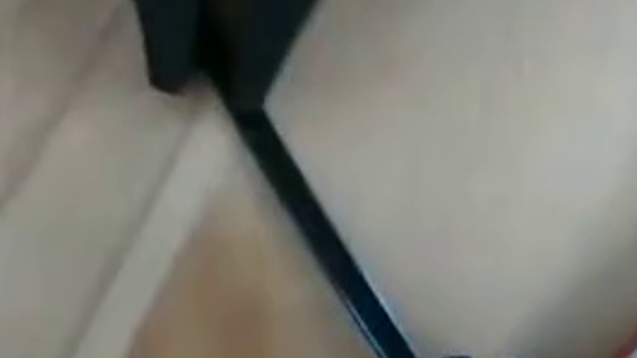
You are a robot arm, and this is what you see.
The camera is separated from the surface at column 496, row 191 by 4.2 inches.
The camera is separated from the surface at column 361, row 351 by 4.2 inches.
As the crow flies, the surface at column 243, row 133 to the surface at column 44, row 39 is 1.1 inches.
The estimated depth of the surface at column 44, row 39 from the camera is 4.4 inches.
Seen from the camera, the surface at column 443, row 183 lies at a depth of 4.2 inches.
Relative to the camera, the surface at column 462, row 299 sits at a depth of 4.1 inches.
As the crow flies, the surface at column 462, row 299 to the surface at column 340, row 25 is 1.6 inches.
